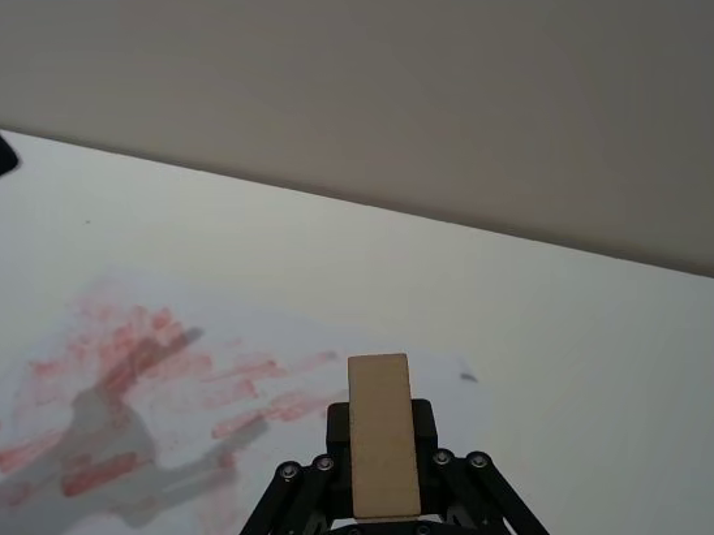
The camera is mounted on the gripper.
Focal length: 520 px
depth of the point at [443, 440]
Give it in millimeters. 279
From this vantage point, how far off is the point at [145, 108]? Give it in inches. 18.0
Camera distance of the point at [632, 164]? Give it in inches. 12.2
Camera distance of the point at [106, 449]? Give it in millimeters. 297
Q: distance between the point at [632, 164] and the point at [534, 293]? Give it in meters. 0.099
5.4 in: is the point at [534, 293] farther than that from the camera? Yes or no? yes
